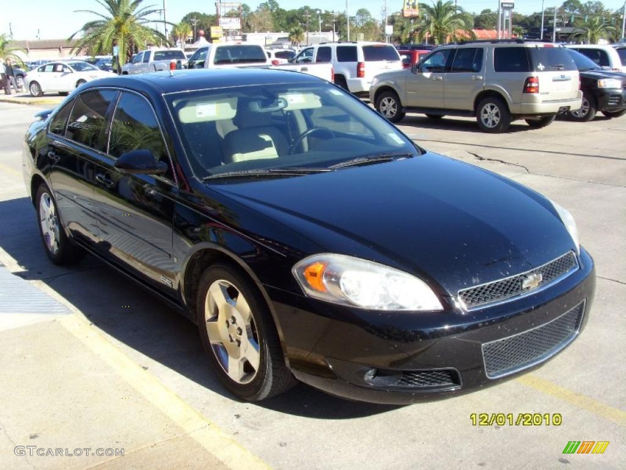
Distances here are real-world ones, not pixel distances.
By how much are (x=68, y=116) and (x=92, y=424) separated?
9.88 feet

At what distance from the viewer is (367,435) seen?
3254 millimetres

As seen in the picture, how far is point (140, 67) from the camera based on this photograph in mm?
27250

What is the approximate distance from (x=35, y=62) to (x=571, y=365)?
56.7 meters

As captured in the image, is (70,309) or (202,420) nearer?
(202,420)

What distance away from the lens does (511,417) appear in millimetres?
3375

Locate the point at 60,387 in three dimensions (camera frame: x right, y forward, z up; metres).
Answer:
(-1.41, 3.80, -0.85)

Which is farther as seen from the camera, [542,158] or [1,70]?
[1,70]

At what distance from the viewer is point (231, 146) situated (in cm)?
412

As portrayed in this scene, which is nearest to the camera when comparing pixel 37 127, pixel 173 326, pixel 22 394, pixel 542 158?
pixel 22 394

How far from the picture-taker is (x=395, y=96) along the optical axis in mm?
15922

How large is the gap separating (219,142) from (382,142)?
115 cm

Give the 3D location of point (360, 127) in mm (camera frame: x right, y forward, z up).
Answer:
(334, 4746, 747)

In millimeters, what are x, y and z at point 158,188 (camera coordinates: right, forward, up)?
(-917, 4047, 274)

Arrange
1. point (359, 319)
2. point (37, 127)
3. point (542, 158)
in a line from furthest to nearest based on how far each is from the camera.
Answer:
point (542, 158)
point (37, 127)
point (359, 319)

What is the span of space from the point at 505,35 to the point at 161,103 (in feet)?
108

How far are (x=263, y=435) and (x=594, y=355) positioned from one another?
2.05 m

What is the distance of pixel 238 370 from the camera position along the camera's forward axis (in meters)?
3.57

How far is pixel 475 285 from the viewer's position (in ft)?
9.91

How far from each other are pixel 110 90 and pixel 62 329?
5.71ft

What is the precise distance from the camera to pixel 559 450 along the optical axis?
3.09 meters

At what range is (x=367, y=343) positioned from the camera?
9.61ft

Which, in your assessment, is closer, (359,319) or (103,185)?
(359,319)
